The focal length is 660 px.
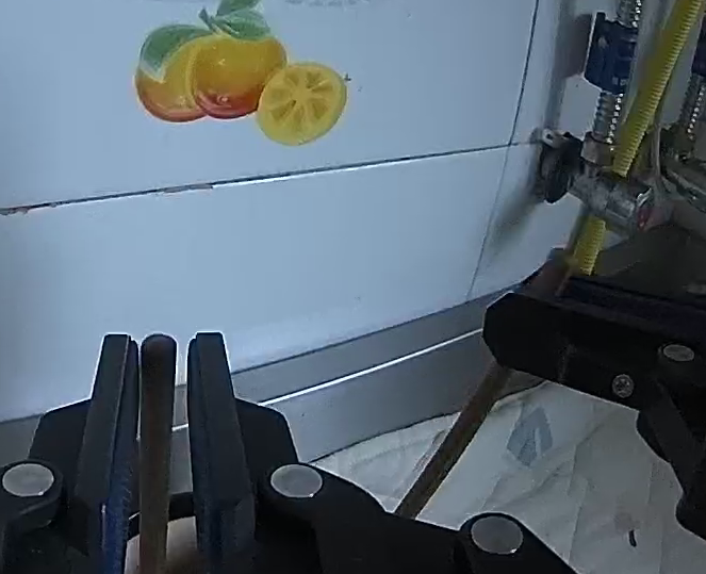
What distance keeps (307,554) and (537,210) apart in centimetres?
39.4

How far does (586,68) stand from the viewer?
38.0 cm

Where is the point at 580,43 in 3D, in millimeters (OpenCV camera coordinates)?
(154, -145, 384)

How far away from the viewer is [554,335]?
14.5 centimetres

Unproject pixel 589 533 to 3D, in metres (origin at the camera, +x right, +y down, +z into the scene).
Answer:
(0.177, 0.175, 0.425)

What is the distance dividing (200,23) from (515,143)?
22.5 cm

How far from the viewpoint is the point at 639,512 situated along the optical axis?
0.444 meters

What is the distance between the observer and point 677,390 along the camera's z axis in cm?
11.9

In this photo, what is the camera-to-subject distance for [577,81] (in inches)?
15.78

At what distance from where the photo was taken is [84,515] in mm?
76

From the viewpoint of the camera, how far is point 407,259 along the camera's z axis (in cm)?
37.8

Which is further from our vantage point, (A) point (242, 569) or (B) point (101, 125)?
(B) point (101, 125)

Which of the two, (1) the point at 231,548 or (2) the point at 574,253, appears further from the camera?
(2) the point at 574,253

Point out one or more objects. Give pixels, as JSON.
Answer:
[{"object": "brown chopstick", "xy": [156, 464]}]

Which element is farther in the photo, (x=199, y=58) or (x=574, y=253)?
(x=574, y=253)

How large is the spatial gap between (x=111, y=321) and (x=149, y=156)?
0.261 ft

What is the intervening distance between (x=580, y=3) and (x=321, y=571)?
1.264 ft

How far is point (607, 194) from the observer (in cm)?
38.5
